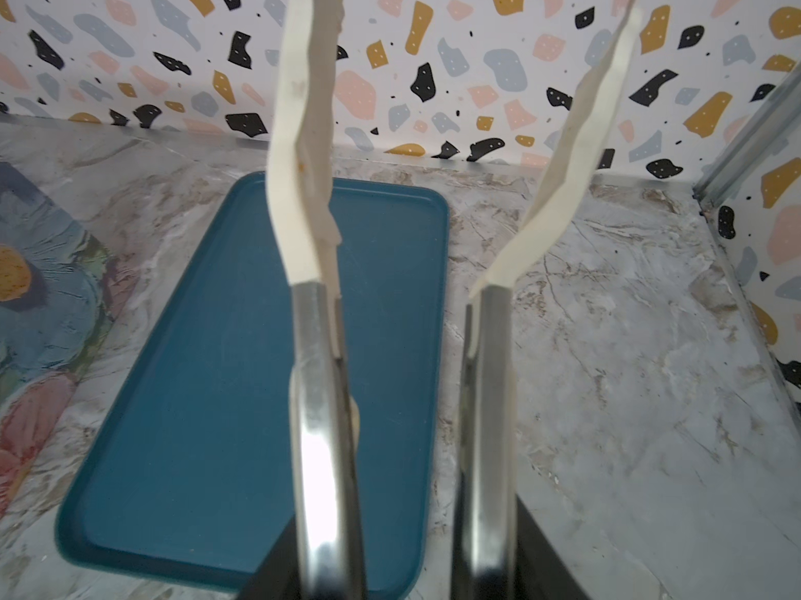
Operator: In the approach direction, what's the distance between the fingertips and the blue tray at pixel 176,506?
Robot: About 104 mm.
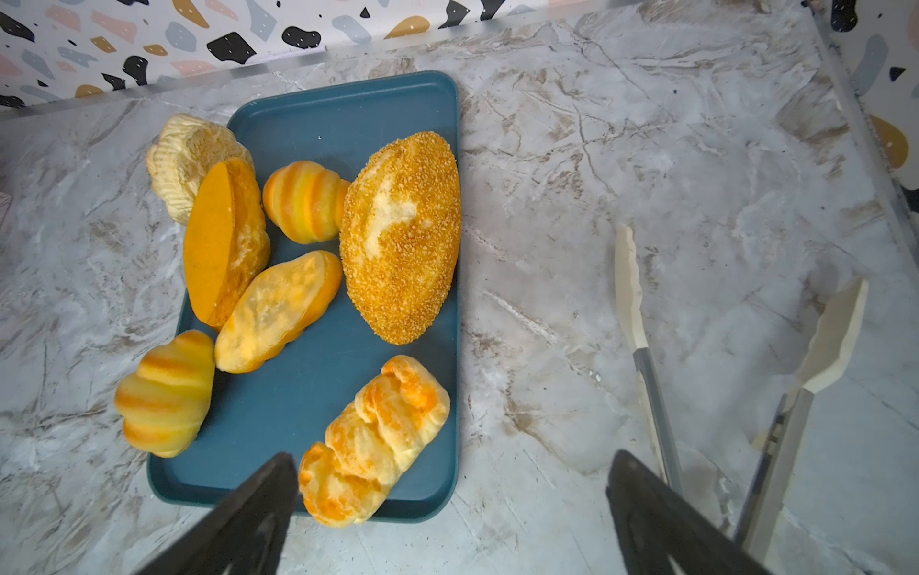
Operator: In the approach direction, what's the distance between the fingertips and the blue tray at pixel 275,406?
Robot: About 141 mm.
